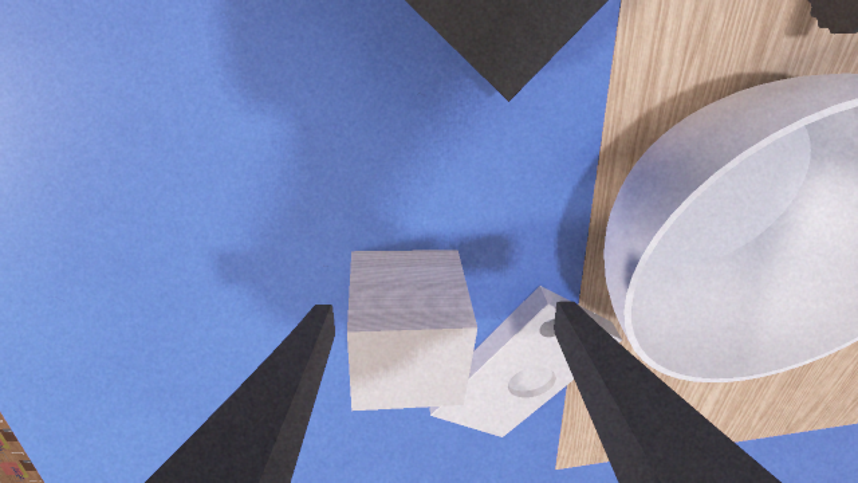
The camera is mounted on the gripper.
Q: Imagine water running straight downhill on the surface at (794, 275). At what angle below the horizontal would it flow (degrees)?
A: Around 64°
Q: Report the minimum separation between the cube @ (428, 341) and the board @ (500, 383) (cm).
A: Around 2.7 cm
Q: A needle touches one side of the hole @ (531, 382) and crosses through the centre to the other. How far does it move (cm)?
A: Around 3.0 cm
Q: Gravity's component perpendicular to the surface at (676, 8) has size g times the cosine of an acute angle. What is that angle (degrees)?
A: Around 0°
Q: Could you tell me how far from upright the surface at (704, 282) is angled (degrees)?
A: Around 36°
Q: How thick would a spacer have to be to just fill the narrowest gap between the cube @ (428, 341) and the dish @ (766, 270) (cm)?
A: Around 5.8 cm
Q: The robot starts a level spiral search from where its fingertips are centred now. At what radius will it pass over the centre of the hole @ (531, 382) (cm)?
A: Around 13.5 cm
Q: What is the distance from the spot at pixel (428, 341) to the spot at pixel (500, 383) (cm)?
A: Around 10.6 cm
